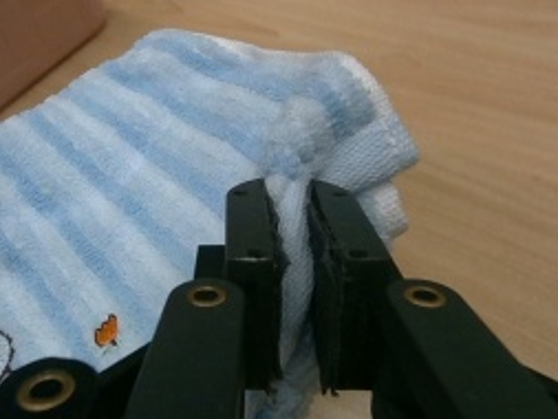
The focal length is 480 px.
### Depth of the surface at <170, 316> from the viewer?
6.5 cm

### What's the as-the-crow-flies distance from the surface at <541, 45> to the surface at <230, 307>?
26.4 cm

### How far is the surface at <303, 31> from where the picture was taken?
28.2 cm

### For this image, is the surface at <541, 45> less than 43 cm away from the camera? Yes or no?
Yes

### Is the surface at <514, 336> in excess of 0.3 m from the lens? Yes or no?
No

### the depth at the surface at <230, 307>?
6.8 cm

